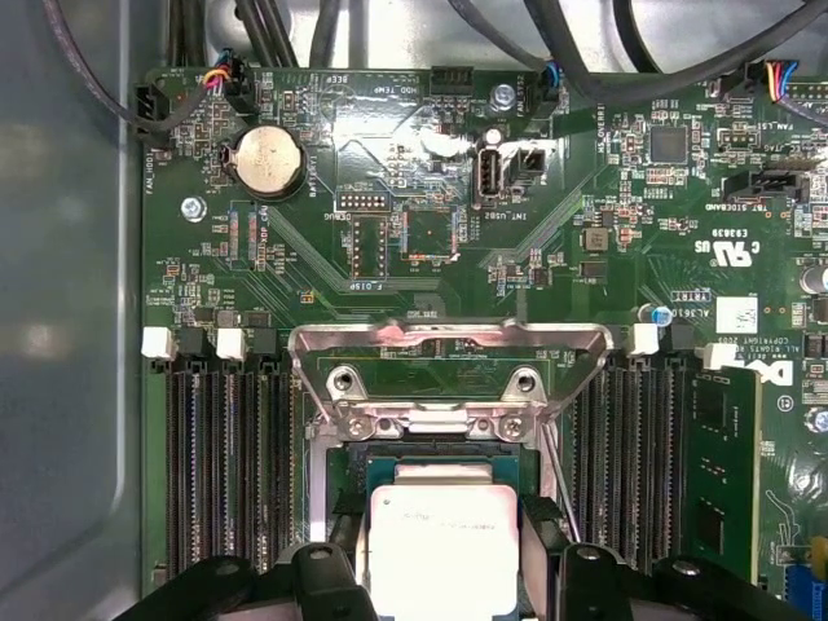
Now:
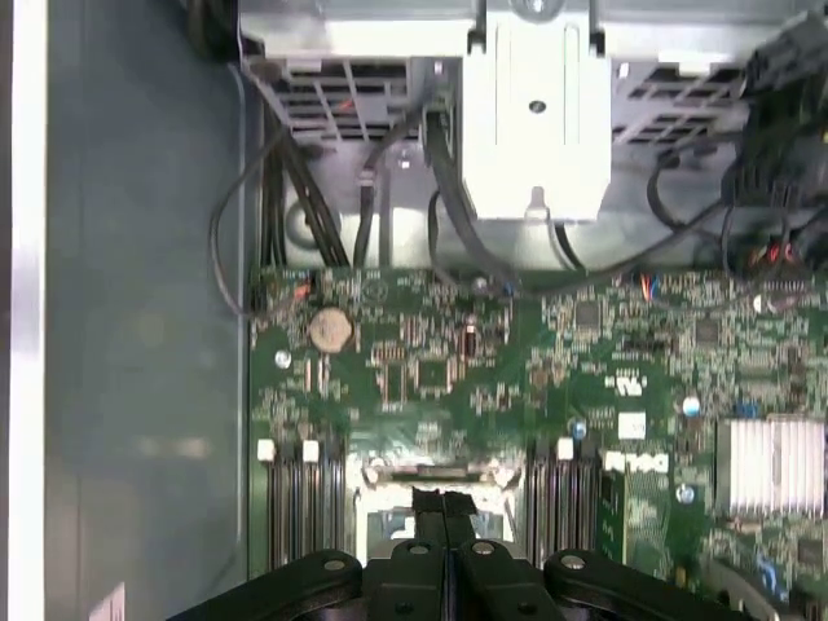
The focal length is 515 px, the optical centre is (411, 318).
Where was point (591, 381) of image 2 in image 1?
[675, 245]
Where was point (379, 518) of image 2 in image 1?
[346, 457]
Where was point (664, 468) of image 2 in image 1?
[786, 382]
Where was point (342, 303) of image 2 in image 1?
[288, 122]
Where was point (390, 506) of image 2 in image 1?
[363, 438]
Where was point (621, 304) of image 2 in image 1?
[720, 127]
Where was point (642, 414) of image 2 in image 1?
[752, 298]
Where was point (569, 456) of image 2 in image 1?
[652, 347]
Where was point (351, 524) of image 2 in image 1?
[301, 466]
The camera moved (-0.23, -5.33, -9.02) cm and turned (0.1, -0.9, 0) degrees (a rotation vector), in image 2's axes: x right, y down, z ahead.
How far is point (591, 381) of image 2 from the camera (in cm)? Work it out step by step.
In image 1: (675, 245)
Lens distortion: small
Corrected for the turn = (675, 245) rotated by (-0.1, 0.9, 0) degrees = (685, 245)
Parallax in y = 245 - 381 = -136 px
Pixels from centre = 245 - 318 = -73 px
Depth = (focal length * move down - pixels from centre * move ahead) / parallax = (515 * (-5.33) - (-73) * (-9.02)) / (-136) = (-2744.95 - 658.46) / (-136) = -3403.41 / (-136) = 25.0 cm
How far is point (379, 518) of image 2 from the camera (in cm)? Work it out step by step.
In image 1: (346, 457)
Lens distortion: small
Corrected for the turn = (346, 457) rotated by (-0.1, 0.9, 0) degrees = (354, 458)
Parallax in y = 458 - 518 = -60 px
Pixels from centre = 458 - 318 = 140 px
Depth = (focal length * move down - pixels from centre * move ahead) / parallax = (515 * (-5.33) - 140 * (-9.02)) / (-60) = (-2744.95 - (-1262.8)) / (-60) = -1482.15 / (-60) = 24.7 cm
